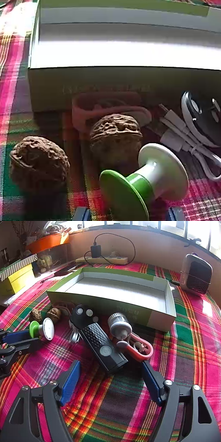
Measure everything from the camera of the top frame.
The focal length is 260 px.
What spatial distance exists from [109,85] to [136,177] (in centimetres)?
7.1

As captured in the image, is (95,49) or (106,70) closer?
(106,70)

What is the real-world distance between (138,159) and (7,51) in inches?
6.80

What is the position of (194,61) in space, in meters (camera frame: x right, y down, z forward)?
(0.084, -0.051, 0.250)

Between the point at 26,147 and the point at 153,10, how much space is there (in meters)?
0.23

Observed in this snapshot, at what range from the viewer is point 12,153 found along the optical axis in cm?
12.3

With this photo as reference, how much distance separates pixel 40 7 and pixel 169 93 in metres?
0.17

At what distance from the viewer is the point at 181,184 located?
4.61 inches

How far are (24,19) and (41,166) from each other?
22.9 cm

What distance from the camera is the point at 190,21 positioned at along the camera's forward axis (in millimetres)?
304

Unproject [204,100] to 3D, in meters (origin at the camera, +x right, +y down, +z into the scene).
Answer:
(0.063, -0.008, 0.169)

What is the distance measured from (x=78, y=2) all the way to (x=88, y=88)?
0.478 ft

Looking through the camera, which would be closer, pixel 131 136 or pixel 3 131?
pixel 131 136

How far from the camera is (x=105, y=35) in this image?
0.869 ft

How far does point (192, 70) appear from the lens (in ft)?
0.56

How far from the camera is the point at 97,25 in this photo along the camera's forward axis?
28.3cm

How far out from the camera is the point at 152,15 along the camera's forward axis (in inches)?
11.48

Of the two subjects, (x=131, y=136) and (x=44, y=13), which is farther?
(x=44, y=13)

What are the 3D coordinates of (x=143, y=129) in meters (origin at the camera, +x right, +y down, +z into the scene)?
(0.022, 0.013, 0.172)

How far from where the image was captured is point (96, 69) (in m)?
0.16

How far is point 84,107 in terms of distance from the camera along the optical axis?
16.0 centimetres

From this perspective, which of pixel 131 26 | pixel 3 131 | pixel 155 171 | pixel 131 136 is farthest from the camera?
pixel 131 26

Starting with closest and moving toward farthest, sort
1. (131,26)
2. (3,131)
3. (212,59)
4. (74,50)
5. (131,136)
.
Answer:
(131,136), (3,131), (74,50), (212,59), (131,26)
